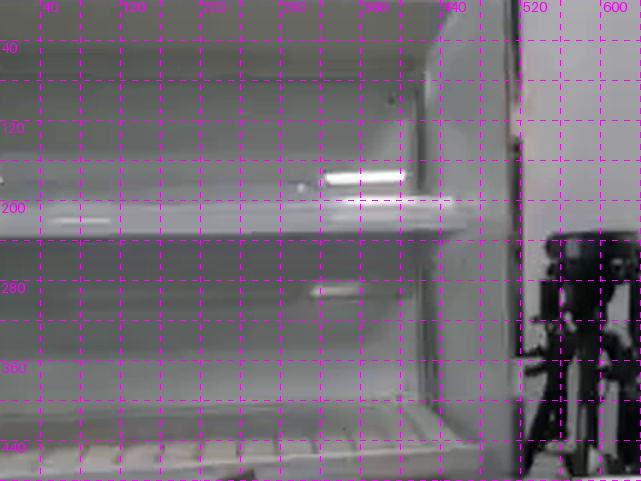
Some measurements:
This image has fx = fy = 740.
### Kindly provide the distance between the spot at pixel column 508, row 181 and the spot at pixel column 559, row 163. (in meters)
0.82 metres

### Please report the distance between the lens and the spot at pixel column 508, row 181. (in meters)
1.00 metres

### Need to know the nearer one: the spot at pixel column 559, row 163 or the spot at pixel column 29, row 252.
the spot at pixel column 29, row 252

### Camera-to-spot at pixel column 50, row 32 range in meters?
1.33 metres

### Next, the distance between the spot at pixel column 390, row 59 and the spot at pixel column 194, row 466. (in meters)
0.88 metres

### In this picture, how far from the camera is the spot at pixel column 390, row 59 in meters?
1.49 metres

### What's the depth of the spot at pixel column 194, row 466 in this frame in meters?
1.03 metres

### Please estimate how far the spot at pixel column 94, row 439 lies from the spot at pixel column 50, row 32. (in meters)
0.70 metres

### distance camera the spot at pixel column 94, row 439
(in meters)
1.22 metres

